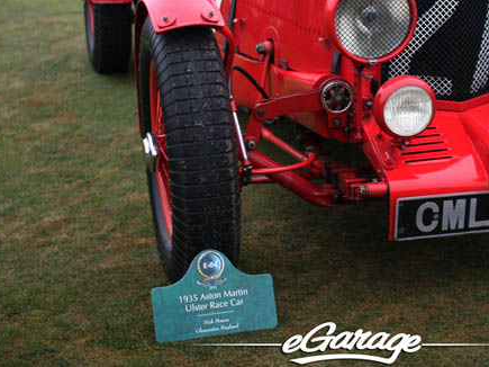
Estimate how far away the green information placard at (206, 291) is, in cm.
279.1
